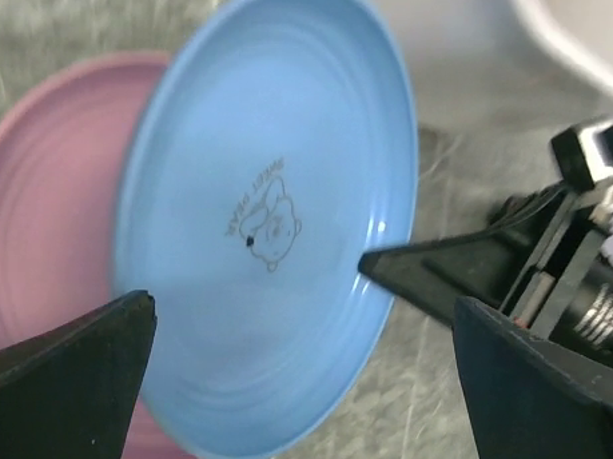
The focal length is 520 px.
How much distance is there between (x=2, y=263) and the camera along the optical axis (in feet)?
0.75

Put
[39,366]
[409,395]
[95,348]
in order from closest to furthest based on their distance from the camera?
1. [39,366]
2. [95,348]
3. [409,395]

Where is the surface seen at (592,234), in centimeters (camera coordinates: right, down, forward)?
(14.7, 0.2, 26.4)

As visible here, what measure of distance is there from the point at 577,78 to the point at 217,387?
0.801 ft

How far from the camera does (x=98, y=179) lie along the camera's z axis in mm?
260

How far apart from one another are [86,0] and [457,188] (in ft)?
1.11

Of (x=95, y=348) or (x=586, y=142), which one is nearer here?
(x=95, y=348)

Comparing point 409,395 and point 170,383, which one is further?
point 409,395

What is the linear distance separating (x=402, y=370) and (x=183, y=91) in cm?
29.9

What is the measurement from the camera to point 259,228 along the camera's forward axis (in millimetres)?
227

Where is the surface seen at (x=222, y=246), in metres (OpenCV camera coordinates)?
(-0.033, 0.007, 0.208)

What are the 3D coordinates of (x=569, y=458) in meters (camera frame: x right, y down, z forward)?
(0.040, 0.035, 0.076)

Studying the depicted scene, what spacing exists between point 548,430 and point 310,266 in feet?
0.60

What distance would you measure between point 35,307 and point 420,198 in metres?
0.30

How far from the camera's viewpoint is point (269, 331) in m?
0.24

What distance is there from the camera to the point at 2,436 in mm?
81

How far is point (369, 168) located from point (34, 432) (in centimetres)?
22.0

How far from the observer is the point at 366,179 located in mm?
283

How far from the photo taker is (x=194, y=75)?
0.17 metres

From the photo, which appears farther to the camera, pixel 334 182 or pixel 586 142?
pixel 586 142

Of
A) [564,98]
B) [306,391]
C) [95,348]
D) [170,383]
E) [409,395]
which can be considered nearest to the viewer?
[95,348]

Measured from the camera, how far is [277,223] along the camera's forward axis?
0.24 m

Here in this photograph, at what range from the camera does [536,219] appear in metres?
0.28
